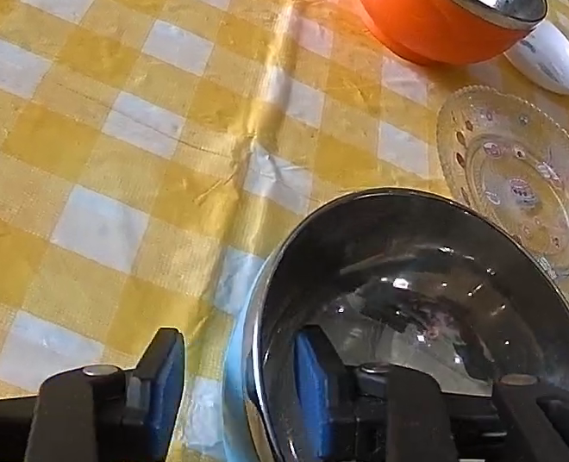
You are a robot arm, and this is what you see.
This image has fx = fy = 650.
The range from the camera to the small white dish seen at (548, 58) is 47.0 centimeters.
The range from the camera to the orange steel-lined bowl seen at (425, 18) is 32.6 centimeters.
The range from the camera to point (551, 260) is 32.8 centimeters.
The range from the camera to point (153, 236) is 23.5 centimeters.
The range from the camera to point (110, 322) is 21.0 centimeters.
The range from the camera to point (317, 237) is 17.7 centimeters.
